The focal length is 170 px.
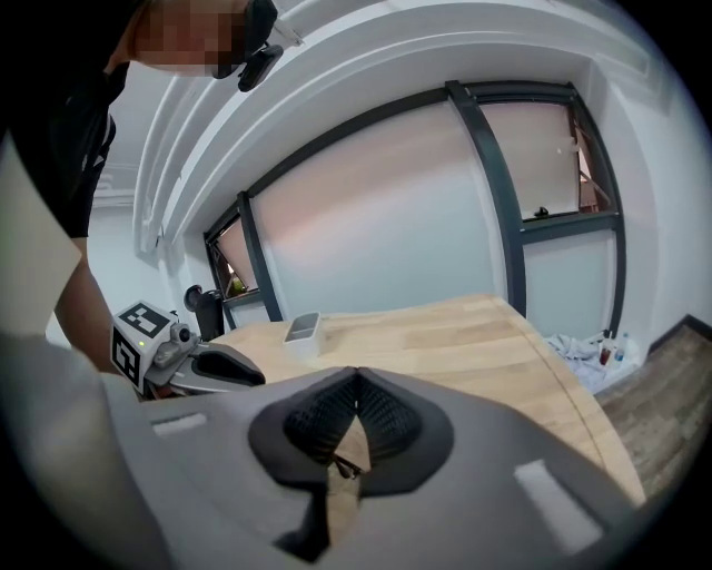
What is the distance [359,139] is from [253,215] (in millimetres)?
1062

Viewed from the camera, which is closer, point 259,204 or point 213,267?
point 259,204

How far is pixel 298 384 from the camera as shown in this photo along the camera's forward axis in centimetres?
7.8

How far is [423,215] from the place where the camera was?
2.763 feet

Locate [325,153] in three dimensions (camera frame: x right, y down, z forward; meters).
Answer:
(-0.210, -0.863, 0.932)

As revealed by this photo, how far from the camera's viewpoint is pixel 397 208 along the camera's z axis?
34.69 inches

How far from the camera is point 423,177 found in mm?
788

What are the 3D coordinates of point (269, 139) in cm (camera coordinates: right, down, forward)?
(-52.2, -86.1, 74.8)

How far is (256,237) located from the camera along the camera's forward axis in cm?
127.5

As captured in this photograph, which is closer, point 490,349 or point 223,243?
point 490,349

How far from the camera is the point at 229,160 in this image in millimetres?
815

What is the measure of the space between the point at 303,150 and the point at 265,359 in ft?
4.072

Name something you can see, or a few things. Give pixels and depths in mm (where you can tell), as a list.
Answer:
- table (275, 362): 428 mm
- glasses (339, 468)

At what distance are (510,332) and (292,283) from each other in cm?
132.8

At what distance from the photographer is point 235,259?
157.9 centimetres

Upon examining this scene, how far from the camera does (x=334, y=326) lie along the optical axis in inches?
23.78

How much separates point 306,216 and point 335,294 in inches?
22.98

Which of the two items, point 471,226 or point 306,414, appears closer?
point 306,414
